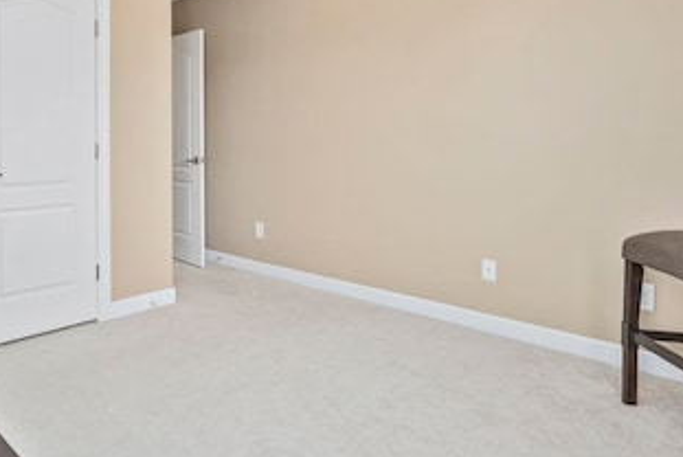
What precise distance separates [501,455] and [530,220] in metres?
1.48

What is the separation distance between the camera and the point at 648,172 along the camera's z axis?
3.17 metres

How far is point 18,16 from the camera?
2.73 m

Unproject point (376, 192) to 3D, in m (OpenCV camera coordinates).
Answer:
(0.19, -0.25, 4.06)

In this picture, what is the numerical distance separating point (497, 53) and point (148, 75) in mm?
2019

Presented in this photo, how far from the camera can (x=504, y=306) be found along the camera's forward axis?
3.67m

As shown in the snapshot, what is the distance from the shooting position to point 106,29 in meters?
3.17

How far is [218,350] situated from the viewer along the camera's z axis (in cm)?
311

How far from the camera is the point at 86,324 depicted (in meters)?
3.32

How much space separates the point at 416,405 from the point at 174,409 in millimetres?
985

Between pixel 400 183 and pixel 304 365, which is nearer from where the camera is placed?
pixel 304 365

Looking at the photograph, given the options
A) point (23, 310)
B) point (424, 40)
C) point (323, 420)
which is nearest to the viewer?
point (323, 420)

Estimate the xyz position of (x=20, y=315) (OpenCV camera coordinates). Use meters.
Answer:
(-1.70, 0.47, 2.99)

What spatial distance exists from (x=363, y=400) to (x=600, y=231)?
150cm

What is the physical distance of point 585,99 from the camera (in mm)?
3284

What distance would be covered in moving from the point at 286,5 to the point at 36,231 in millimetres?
2454

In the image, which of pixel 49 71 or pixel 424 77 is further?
pixel 424 77

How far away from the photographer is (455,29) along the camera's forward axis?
3594 millimetres

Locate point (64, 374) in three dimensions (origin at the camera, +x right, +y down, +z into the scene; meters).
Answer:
(-1.27, 0.67, 2.65)

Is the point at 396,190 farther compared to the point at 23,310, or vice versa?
the point at 396,190

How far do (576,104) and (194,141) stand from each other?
265 cm

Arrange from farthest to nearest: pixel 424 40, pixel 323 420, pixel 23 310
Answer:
pixel 424 40 > pixel 23 310 > pixel 323 420

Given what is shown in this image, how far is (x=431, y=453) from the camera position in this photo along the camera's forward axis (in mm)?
2355
